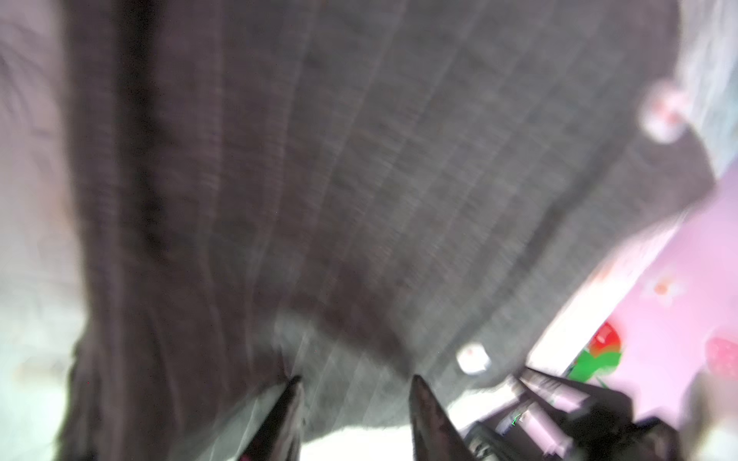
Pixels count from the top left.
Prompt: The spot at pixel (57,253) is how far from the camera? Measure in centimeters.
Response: Approx. 6.8 centimeters

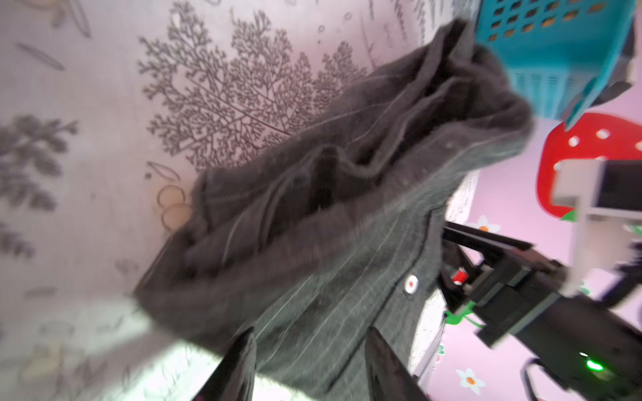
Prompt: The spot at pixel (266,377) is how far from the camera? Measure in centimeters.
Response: Approx. 12.8 centimeters

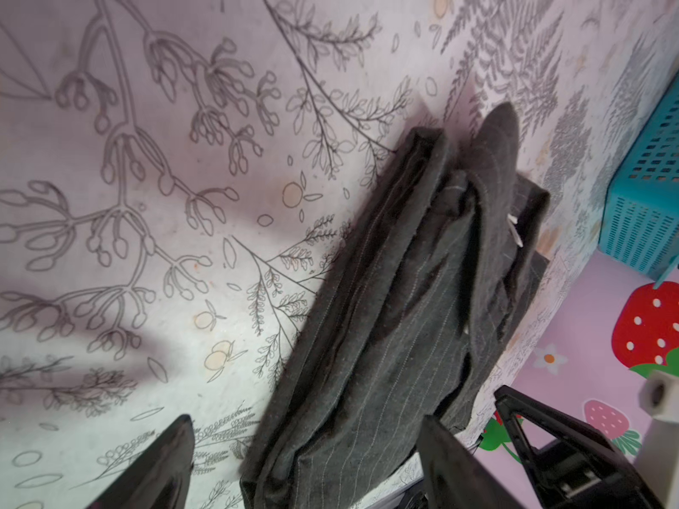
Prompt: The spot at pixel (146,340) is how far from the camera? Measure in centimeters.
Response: Approx. 8.7 centimeters

